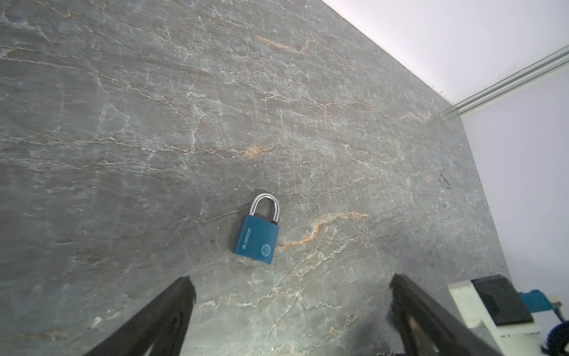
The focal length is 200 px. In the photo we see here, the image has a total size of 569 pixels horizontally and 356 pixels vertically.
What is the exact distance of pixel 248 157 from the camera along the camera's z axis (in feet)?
0.73

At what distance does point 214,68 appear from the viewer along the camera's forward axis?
0.769 feet

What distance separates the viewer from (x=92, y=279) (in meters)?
0.14

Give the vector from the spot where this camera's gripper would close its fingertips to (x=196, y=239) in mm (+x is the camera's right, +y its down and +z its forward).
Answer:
(-80, 2, 81)

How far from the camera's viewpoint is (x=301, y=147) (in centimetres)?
26.8

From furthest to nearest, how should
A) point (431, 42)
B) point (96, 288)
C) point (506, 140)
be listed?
point (506, 140)
point (431, 42)
point (96, 288)

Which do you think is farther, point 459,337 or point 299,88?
point 299,88

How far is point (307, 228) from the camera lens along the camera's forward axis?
0.24 meters

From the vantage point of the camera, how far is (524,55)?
54.2 cm

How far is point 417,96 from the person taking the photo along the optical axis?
1.715 feet

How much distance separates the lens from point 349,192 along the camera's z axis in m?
0.29

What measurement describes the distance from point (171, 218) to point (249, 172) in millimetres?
84

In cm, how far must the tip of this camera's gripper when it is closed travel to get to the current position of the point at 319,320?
15.1

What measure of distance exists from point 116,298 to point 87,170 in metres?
0.09

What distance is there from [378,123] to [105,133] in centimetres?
39.5

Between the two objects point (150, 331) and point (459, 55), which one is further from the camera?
point (459, 55)

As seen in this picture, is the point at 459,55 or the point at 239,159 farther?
the point at 459,55

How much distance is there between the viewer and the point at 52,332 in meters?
0.12

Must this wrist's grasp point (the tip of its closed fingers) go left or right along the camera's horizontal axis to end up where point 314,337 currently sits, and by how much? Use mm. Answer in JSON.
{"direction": "right", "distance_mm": 28}

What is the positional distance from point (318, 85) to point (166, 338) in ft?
1.08

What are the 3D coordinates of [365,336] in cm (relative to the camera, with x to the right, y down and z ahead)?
(8.9, 17.5, 23.2)

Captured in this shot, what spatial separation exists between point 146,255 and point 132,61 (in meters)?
0.17

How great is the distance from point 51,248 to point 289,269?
0.600ft

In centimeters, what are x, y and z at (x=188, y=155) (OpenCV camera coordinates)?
(-9.6, -1.7, 19.2)

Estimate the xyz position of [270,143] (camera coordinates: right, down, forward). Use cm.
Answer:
(-2.2, -3.6, 24.4)

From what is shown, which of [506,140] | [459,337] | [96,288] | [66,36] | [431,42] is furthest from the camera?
[506,140]

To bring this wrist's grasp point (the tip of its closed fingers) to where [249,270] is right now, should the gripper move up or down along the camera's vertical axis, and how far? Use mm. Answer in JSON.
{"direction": "down", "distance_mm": 33}
